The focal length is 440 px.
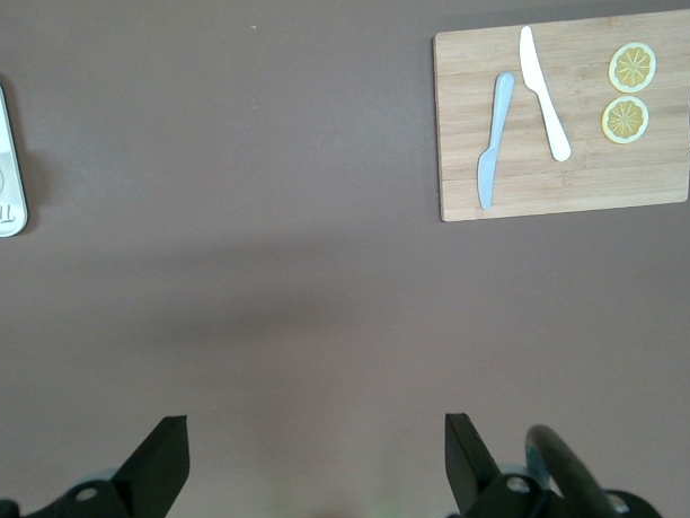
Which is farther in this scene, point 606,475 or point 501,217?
point 606,475

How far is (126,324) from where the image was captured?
2.073ft

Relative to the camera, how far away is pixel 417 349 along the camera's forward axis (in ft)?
2.087

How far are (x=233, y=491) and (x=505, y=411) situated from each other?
0.442 meters

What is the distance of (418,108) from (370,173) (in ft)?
0.342

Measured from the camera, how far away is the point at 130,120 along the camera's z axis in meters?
0.578

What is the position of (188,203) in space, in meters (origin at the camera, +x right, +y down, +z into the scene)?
(-0.214, -0.076, 0.599)

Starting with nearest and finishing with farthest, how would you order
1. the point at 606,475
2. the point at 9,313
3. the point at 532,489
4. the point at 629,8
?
the point at 532,489 → the point at 629,8 → the point at 9,313 → the point at 606,475

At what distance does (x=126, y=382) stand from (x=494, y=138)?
63.0 cm

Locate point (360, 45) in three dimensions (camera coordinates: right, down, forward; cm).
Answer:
(2.0, -27.4, 55.9)

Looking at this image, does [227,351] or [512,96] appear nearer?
[512,96]

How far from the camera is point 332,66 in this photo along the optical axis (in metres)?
0.564

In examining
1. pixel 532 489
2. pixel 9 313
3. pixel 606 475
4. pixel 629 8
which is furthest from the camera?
pixel 606 475

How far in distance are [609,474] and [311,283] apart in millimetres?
554

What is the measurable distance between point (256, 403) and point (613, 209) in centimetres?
58.2

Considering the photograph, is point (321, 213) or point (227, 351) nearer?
point (321, 213)

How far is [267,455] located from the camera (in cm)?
67.0

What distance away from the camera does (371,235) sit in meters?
0.605

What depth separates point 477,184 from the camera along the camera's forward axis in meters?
0.580

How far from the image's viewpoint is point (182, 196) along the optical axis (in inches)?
23.50

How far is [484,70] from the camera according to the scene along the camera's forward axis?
1.830 feet

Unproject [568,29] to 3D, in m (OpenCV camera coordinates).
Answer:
(0.283, -0.290, 0.549)

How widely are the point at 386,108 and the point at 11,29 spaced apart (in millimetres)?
491
